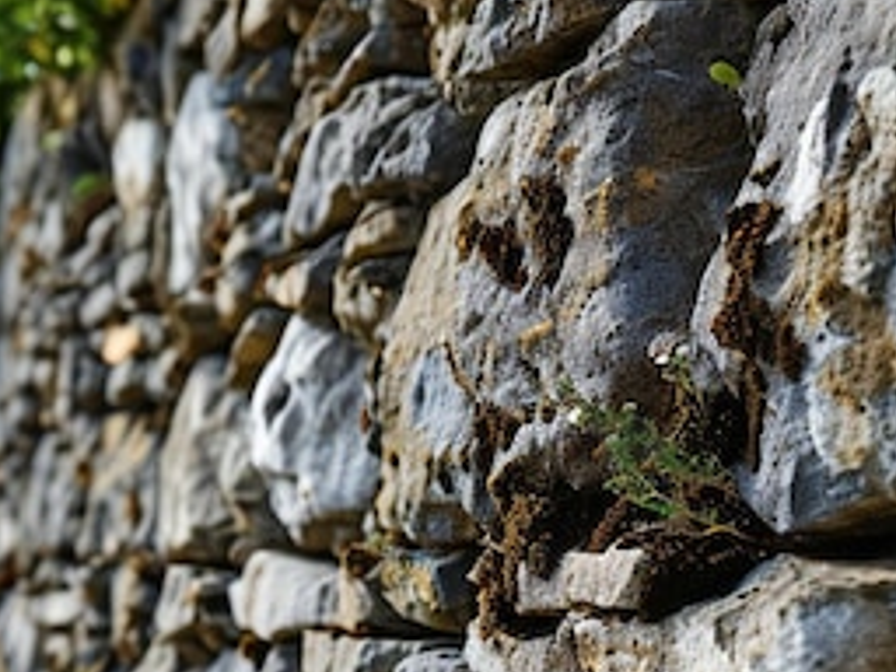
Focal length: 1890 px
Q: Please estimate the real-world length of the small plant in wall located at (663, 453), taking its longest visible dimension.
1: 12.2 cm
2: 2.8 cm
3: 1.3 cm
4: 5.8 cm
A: 1: 12.2 cm
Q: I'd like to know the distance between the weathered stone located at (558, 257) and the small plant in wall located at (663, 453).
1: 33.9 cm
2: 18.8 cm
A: 2: 18.8 cm
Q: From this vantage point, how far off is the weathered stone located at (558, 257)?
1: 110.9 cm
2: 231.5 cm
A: 1: 110.9 cm
